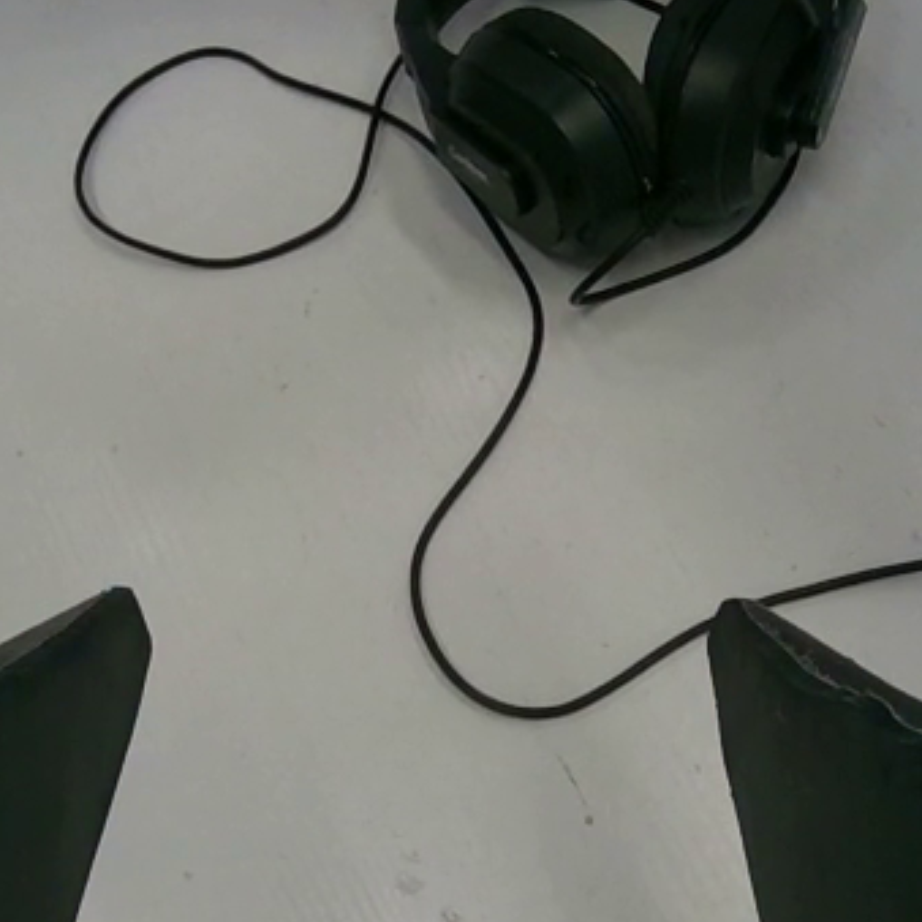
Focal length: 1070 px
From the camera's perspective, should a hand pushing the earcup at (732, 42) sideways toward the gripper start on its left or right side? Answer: right
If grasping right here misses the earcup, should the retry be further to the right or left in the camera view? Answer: right
